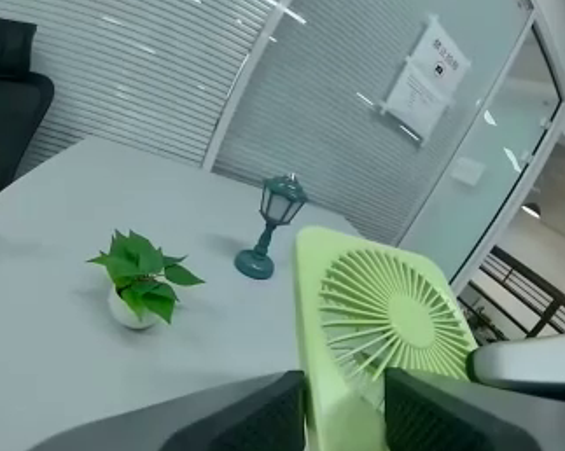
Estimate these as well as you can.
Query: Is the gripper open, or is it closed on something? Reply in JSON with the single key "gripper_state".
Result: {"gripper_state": "closed on an object"}
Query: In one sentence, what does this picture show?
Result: A gripper holds a light green fan-like object above a pale table with a small potted plant and a teal lantern-shaped lamp, in an office with glass partitions and blinds.
Query: I want to know how far the spot at pixel (279,208) is from the camera. A rough figure will do. Spell it out.
Result: Four hundred thirty-six millimetres
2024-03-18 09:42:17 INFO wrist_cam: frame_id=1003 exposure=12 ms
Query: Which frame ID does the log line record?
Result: Frame ID 1003
Query: Depth reading at the spot at pixel (352,214)? A rough figure will do. Spell it out.
Result: One thousand two hundred fifty-one millimetres
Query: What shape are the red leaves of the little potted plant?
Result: The plant's leaves are green, not red, and they are pointed.
Query: Depth reading at the spot at pixel (265,338)? A rough figure will do. Spell it out.
Result: Three hundred fifty-three millimetres
Query: Ranking the fan @ (380,329) and the spot at pixel (114,317) by distance from the camera, which comes out farther?
Result: The spot at pixel (114,317)
